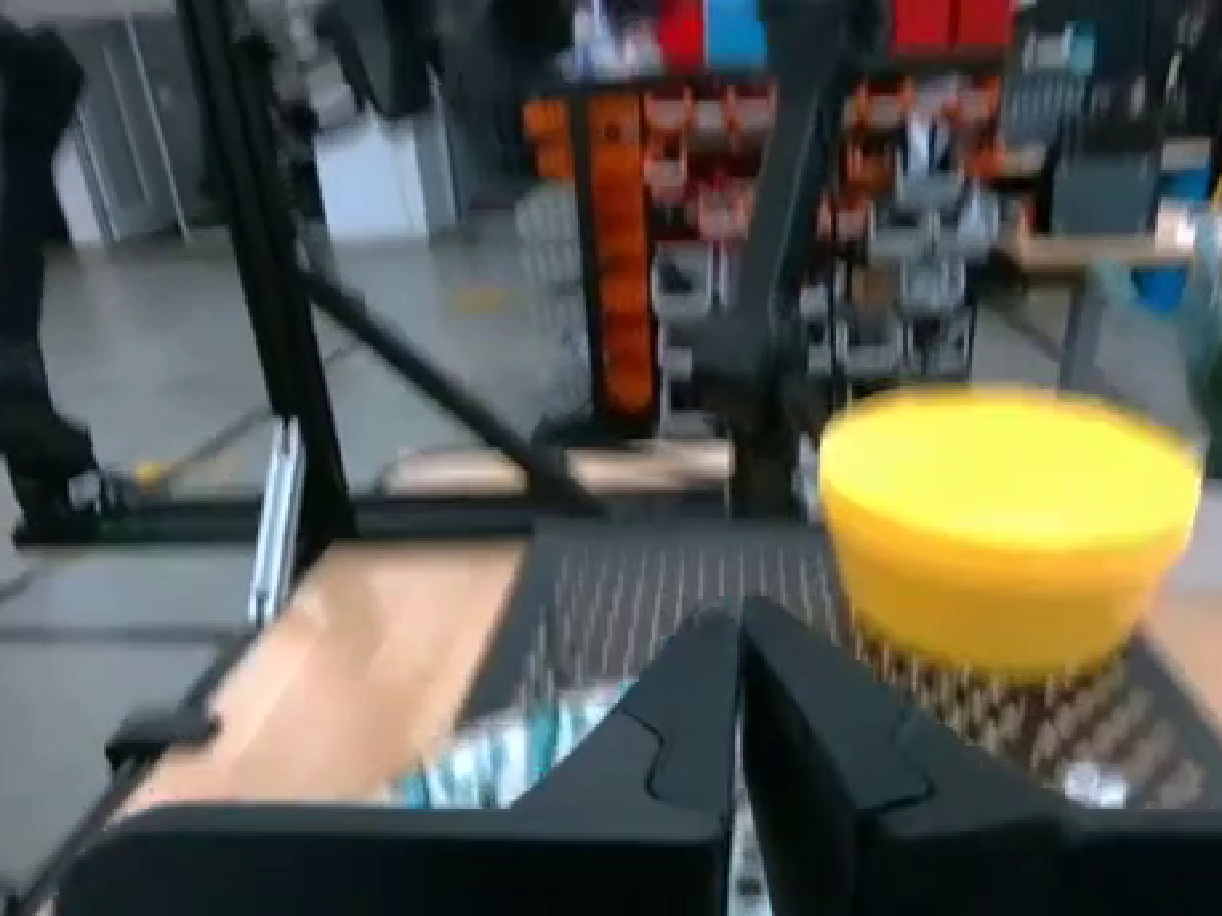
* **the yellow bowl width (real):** 10.6cm
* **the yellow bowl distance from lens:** 26.7cm
